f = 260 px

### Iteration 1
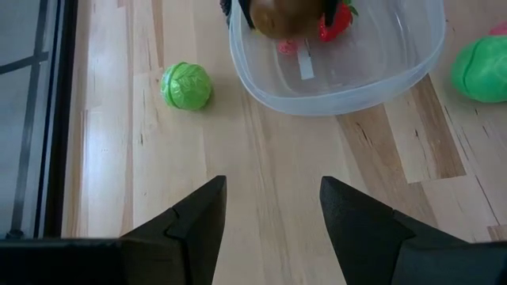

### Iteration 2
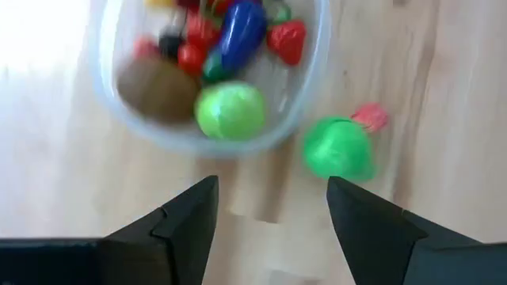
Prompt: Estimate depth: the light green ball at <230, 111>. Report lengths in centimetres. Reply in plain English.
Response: The camera is 18.5 cm from the light green ball at <230, 111>.

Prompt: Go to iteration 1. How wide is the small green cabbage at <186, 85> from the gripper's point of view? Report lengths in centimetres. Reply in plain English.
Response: Maybe 5.2 cm.

